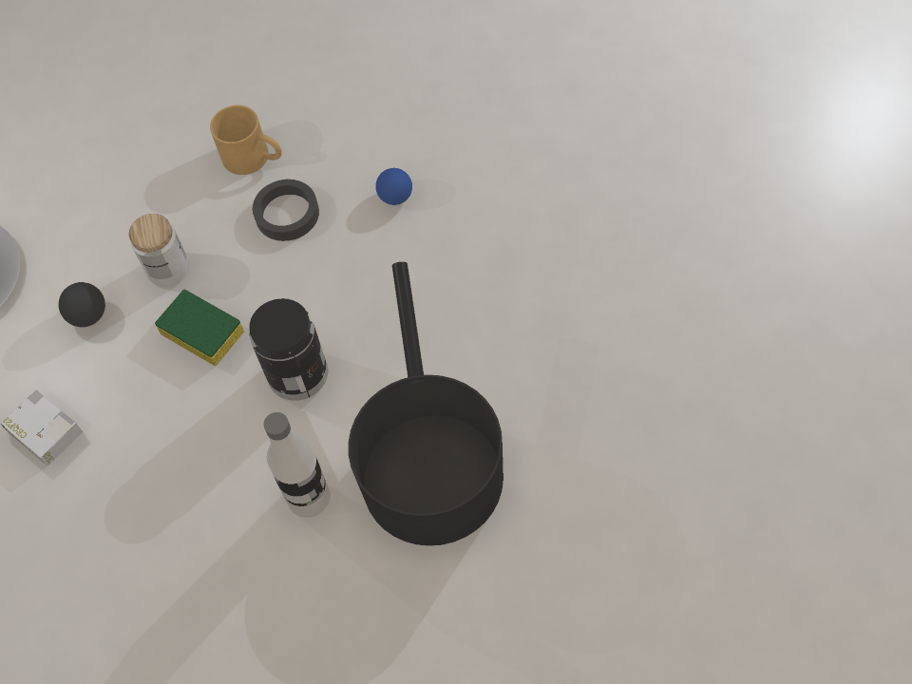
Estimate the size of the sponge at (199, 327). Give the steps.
True span ≈ 11.4 cm
Edge pixels: (167, 308), (232, 346)
Span in the image = √((232 - 167)² + (346 - 308)²) = 75 px
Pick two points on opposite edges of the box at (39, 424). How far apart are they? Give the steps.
True span ≈ 9.2 cm
Edge pixels: (20, 405), (64, 449)
Span in the image = √((64 - 20)² + (449 - 405)²) = 62 px
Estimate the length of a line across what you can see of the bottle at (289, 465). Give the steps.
True span ≈ 5.8 cm
Edge pixels: (272, 474), (314, 454)
Span in the image = √((314 - 272)² + (474 - 454)²) = 47 px
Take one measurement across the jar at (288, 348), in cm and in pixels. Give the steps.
True span ≈ 8.4 cm
Edge pixels: (260, 361), (317, 336)
Span in the image = √((317 - 260)² + (361 - 336)²) = 62 px
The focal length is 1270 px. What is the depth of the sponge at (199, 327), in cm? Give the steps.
Depth = focal length × true span / span in the image = 1270 × 11.4 / 75 = 193.0 cm
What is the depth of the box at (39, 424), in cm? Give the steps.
Depth = focal length × true span / span in the image = 1270 × 9.2 / 62 = 188.5 cm
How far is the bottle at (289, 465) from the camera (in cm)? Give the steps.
Depth = focal length × true span / span in the image = 1270 × 5.8 / 47 = 156.7 cm
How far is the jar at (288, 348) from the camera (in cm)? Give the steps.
Depth = focal length × true span / span in the image = 1270 × 8.4 / 62 = 172.1 cm
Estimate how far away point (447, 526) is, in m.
1.634
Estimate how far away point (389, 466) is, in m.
1.745
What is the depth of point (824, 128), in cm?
198.2
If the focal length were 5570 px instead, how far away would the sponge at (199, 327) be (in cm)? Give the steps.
Depth = focal length × true span / span in the image = 5570 × 11.4 / 75 = 846.6 cm
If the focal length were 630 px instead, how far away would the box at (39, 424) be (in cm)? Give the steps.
Depth = focal length × true span / span in the image = 630 × 9.2 / 62 = 93.5 cm
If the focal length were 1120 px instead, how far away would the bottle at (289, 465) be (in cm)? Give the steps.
Depth = focal length × true span / span in the image = 1120 × 5.8 / 47 = 138.2 cm
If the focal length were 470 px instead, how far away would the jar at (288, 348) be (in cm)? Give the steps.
Depth = focal length × true span / span in the image = 470 × 8.4 / 62 = 63.7 cm
